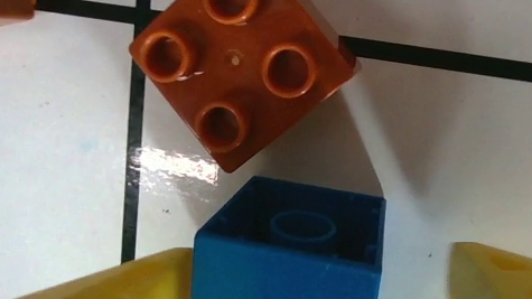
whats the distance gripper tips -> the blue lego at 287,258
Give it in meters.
0.025 m

